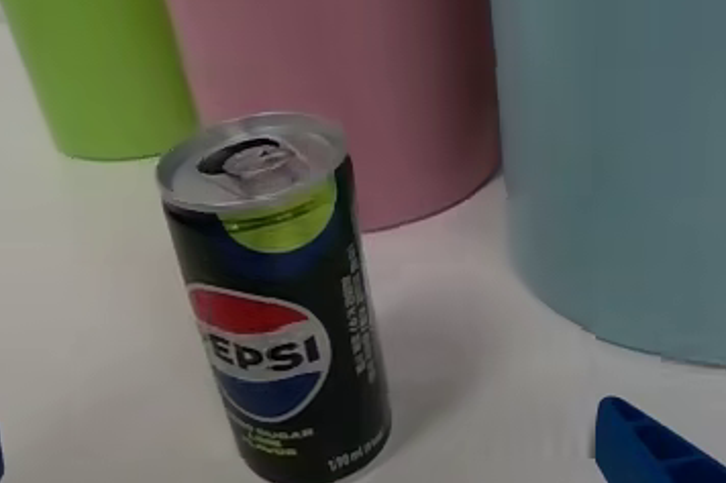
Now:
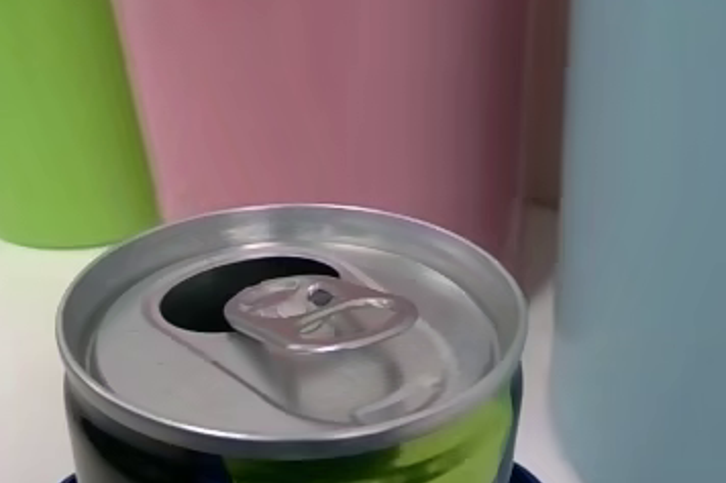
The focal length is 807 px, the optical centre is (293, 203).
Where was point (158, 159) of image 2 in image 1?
[193, 59]
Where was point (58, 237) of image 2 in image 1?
[123, 150]
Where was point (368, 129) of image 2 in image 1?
[346, 11]
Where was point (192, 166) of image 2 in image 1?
[218, 57]
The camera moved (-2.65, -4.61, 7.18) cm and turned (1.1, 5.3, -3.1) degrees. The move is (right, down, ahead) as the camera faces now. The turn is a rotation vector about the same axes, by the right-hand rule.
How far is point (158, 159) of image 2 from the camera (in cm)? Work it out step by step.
Match in image 1: (193, 59)
Lens distortion: small
Without the rotation = (193, 59) rotated by (-1.1, -5.3, 3.1) degrees = (124, 66)
Parallax in y = 66 - 159 = -93 px
Pixels from centre = 66 - 203 = -137 px
Depth = (focal length · move down - pixels from centre · move ahead) / parallax = (807 · (-4.61) - (-137) · 7.18) / (-93) = (-3720.27 - (-983.66)) / (-93) = -2736.61 / (-93) = 29.4 cm
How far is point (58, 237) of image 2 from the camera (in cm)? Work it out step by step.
Match in image 1: (123, 150)
Lens distortion: small
Without the rotation = (123, 150) rotated by (-1.1, -5.3, 3.1) degrees = (46, 153)
Parallax in y = 153 - 237 = -84 px
Pixels from centre = 153 - 203 = -50 px
Depth = (focal length · move down - pixels from centre · move ahead) / parallax = (807 · (-4.61) - (-50) · 7.18) / (-84) = (-3720.27 - (-359)) / (-84) = -3361.27 / (-84) = 40.0 cm
